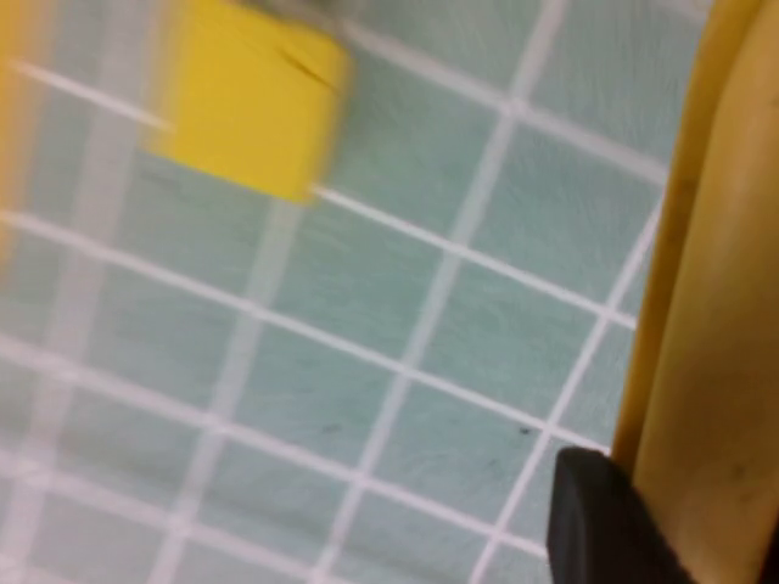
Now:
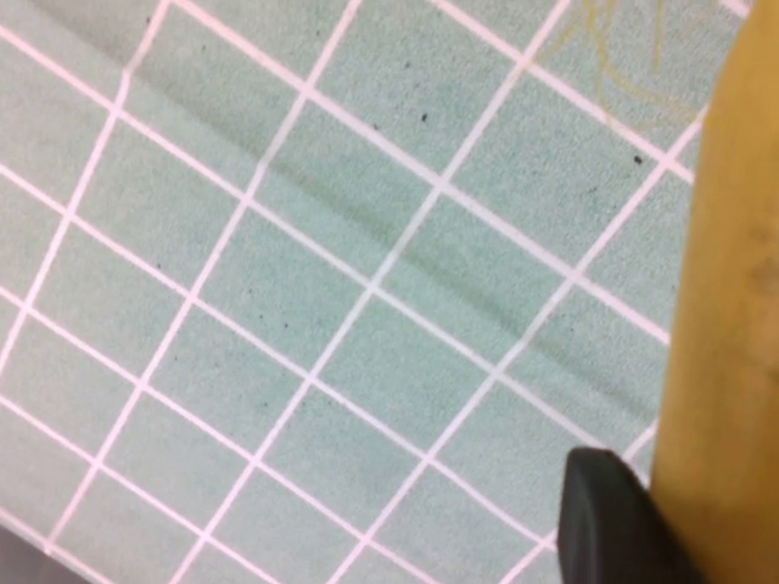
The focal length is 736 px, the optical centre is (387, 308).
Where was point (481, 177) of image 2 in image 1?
[393, 468]
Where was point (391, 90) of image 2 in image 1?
[293, 410]
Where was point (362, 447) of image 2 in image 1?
out of view
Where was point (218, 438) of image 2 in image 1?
out of view
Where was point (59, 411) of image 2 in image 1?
out of view
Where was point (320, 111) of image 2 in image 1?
[229, 439]
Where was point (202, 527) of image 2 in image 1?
out of view
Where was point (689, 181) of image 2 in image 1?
[577, 441]
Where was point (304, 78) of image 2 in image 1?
[208, 414]
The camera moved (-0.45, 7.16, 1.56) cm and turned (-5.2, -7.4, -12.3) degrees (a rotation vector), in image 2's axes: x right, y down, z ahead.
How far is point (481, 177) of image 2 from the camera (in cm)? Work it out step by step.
Match in image 1: (393, 468)
Lens distortion: small
Without the rotation = (393, 468) rotated by (5.2, 7.4, 12.3) degrees = (460, 408)
Parallax in y = 408 - 177 = 231 px
Pixels from centre = 408 - 308 = 100 px
Depth = (focal length · move down - pixels from centre · move ahead) / parallax = (736 · 7.16 - 100 · 1.56) / 231 = (5269.76 - 156) / 231 = 5113.76 / 231 = 22.1 cm
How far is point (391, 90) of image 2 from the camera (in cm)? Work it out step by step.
Match in image 1: (293, 410)
Lens distortion: small
Without the rotation = (293, 410) rotated by (5.2, 7.4, 12.3) degrees = (376, 331)
Parallax in y = 331 - 90 = 241 px
Pixels from centre = 331 - 308 = 23 px
Depth = (focal length · move down - pixels from centre · move ahead) / parallax = (736 · 7.16 - 23 · 1.56) / 241 = (5269.76 - 35.88) / 241 = 5233.88 / 241 = 21.7 cm
